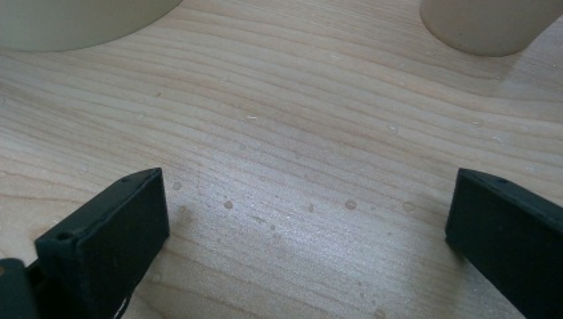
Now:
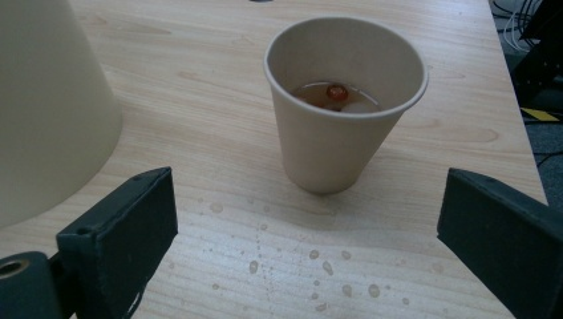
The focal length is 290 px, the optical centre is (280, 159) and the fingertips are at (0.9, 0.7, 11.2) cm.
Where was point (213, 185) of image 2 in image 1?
[327, 31]
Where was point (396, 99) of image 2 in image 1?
out of view
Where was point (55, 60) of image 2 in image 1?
out of view
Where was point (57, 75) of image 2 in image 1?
out of view
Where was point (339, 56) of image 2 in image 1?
out of view
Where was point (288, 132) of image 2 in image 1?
out of view
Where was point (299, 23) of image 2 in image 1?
out of view
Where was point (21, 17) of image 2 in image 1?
out of view
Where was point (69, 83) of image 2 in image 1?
out of view
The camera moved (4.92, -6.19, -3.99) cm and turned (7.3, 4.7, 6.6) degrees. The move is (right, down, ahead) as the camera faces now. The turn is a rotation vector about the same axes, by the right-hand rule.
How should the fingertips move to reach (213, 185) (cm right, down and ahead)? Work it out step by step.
Same point in image 1: (327, 31)
Lens distortion: small
Corrected for the turn = (327, 31) rotated by (-7.3, -4.7, -6.6) degrees = (289, 71)
Disparity in y = 71 − 185 = -114 px
Pixels from centre = 71 − 159 = -88 px
Depth = (focal length × move down − pixels from centre × move ahead) / disparity = (290 × (-6.19) − (-88) × (-3.99)) / (-114) = (-1795.1 − 351.12) / (-114) = -2146.22 / (-114) = 18.8 cm
Right of the camera = (x − centre x) × depth / focal length = (213 − 280) × 18.8 / 290 = -4.3 cm
Down from the camera = (y − centre y) × depth / focal length = (185 − 159) × 18.8 / 290 = 1.7 cm
From the fingertips = (right, down, depth) − fingertips = (-4.3, 1.7, 18.8) − (0.9, 0.7, 11.2) = (-5.2, 1.0, 7.6) cm
Between the fingers? no
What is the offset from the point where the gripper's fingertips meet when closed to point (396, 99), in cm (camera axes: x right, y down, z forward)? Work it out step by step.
Same point in image 1: out of view, so can't triangulate
Depth by eye ≈ 15.6 cm
Right of the camera = (x − centre x) × depth / focal length = (396 − 280) × 15.6 / 290 = 6.2 cm
Down from the camera = (y − centre y) × depth / focal length = (99 − 159) × 15.6 / 290 = -3.2 cm
From the fingertips = (right, down, depth) − fingertips = (6.2, -3.2, 15.6) − (0.9, 0.7, 11.2) = (5.3, -3.9, 4.4) cm
Between the fingers? no
